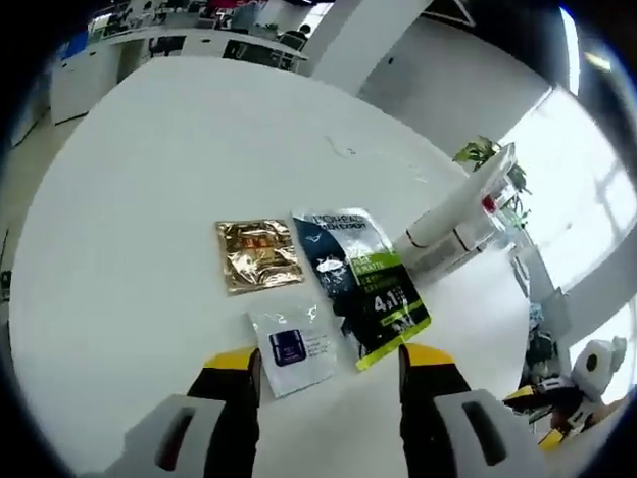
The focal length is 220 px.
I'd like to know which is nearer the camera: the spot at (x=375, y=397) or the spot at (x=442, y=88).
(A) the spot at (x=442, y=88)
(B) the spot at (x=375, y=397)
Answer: B
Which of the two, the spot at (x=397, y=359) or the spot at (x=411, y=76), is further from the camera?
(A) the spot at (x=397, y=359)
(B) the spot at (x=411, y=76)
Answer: B
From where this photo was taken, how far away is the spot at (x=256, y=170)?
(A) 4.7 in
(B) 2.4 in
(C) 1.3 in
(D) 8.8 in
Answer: D
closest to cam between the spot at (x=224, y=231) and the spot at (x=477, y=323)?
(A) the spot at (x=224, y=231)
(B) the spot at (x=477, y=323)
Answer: A
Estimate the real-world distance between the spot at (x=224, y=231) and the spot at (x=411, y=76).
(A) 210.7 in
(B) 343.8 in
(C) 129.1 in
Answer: C
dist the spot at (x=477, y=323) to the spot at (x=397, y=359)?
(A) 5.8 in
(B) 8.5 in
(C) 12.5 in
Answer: B
